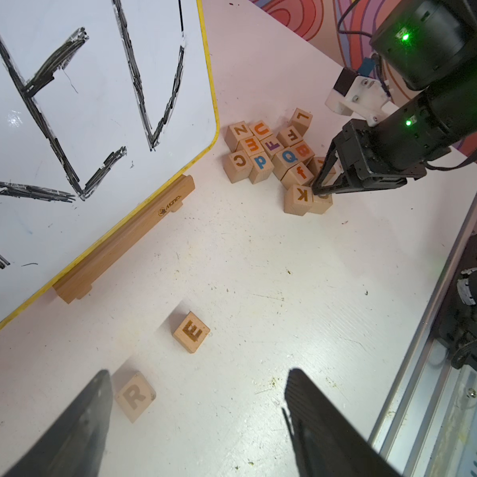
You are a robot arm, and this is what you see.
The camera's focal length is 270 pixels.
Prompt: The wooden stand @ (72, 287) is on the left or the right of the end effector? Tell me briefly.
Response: Left.

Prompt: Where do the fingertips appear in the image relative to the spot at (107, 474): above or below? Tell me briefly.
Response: In the image, the fingertips are above the spot at (107, 474).

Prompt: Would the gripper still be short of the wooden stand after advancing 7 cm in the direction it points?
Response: Yes

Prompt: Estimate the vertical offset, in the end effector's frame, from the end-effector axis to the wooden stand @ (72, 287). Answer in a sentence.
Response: You'd move 7.4 cm down.

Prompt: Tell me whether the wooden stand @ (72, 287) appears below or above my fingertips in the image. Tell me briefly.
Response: In the image, the wooden stand @ (72, 287) is above the fingertips.

